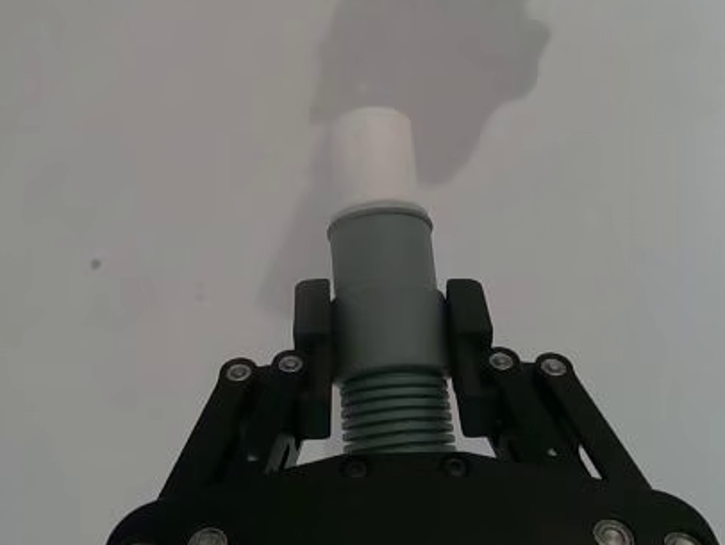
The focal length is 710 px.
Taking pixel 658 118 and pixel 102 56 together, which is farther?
pixel 102 56

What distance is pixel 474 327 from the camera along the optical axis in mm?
154

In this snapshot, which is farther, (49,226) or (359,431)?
(49,226)

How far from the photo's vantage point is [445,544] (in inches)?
4.22

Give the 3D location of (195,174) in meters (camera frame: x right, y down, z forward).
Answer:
(-0.076, -0.045, 0.316)

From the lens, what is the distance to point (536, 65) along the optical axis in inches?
10.76

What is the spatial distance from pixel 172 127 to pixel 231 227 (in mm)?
63

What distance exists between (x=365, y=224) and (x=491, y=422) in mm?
52

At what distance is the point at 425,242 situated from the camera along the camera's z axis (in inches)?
6.49

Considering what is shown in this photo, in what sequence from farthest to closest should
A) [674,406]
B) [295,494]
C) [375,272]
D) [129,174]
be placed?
[129,174] > [674,406] > [375,272] > [295,494]

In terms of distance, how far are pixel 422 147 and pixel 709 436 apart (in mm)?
145

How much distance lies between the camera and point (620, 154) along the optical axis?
253 millimetres

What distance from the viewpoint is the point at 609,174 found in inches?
9.93

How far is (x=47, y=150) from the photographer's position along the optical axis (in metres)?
0.35

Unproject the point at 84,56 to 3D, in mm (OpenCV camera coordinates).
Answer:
(-144, -112, 355)

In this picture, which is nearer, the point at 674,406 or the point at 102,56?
the point at 674,406

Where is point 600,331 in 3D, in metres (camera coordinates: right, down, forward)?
(0.081, 0.020, 0.241)

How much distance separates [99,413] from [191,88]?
15.3cm

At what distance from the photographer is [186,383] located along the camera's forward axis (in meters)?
0.29

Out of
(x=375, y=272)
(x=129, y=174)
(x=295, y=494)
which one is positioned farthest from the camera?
(x=129, y=174)

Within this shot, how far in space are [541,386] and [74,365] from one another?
234 mm

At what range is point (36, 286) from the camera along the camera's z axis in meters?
0.33

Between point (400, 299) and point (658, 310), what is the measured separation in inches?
4.70
